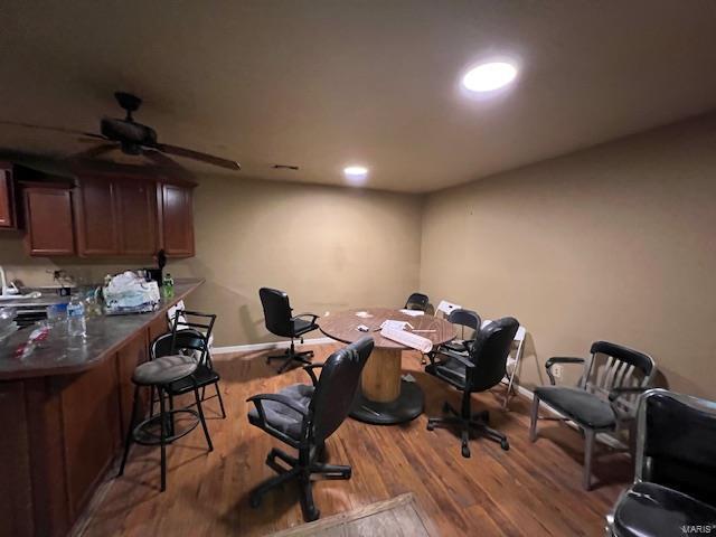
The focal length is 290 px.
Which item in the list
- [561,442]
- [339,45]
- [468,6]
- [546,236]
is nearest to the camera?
[468,6]

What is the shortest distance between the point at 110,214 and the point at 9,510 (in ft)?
8.62

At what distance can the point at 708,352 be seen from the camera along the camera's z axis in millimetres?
1736

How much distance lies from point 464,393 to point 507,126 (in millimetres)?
1931

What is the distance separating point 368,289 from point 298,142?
259cm

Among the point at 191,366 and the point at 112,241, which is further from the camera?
the point at 112,241

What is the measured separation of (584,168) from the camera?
236 cm

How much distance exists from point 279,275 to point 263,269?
227 mm

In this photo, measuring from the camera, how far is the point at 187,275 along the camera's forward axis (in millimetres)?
3602

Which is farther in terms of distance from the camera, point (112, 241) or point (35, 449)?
point (112, 241)

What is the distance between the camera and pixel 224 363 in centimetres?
351

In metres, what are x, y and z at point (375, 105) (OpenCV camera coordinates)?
(0.10, -0.96, 1.68)

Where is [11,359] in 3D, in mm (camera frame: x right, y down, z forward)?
(-1526, 402, 1258)

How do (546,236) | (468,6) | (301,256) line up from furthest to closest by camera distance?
(301,256) → (546,236) → (468,6)

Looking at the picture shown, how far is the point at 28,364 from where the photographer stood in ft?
3.96

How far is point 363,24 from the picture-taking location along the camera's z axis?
3.43 feet

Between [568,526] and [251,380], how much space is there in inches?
109

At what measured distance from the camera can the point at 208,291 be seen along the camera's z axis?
3709 mm

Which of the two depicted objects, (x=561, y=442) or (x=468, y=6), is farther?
(x=561, y=442)

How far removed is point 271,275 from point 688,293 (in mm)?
3917

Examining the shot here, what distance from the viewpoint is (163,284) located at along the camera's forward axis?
9.81 ft

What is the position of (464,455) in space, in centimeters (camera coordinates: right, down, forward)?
(76, 133, 203)

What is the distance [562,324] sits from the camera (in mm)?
2557
